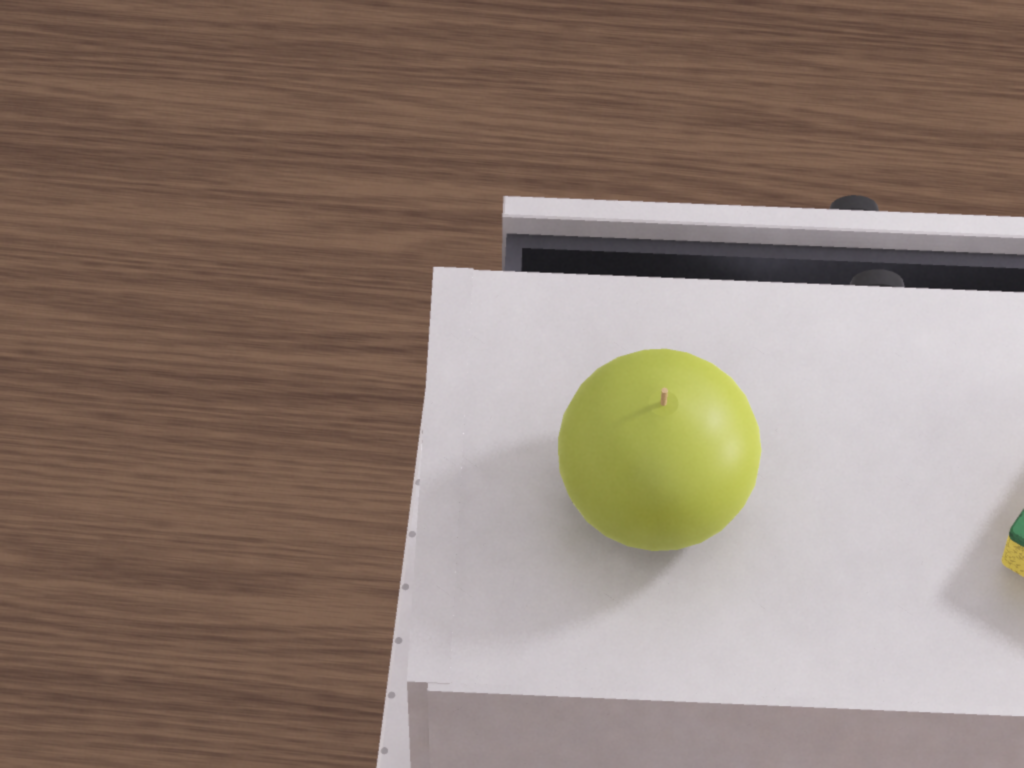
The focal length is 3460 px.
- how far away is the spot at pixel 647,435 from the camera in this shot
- ~1.38 metres
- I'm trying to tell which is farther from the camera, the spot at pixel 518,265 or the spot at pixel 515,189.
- the spot at pixel 515,189
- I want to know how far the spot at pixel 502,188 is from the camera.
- ~3.07 metres
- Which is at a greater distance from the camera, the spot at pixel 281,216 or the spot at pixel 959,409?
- the spot at pixel 281,216
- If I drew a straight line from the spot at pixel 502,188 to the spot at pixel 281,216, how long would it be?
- ~0.20 metres
